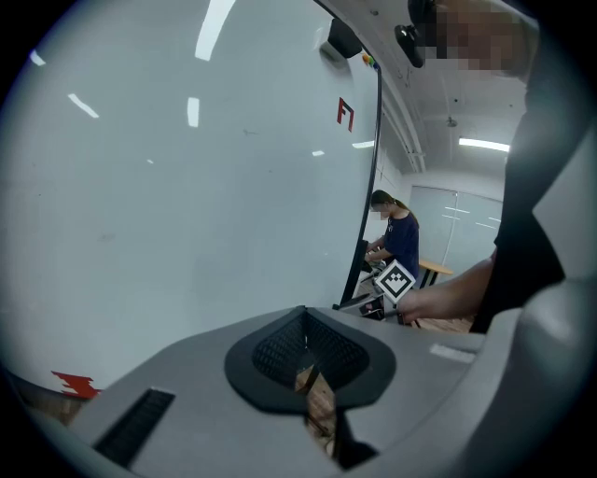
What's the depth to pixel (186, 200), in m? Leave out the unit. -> 0.111
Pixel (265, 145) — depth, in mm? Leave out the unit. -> 145
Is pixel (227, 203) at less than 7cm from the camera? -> Nope.
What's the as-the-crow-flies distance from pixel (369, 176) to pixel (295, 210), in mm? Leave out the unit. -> 240
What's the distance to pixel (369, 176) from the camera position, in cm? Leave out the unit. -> 31.1
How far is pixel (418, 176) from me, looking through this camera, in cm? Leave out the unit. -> 262.6
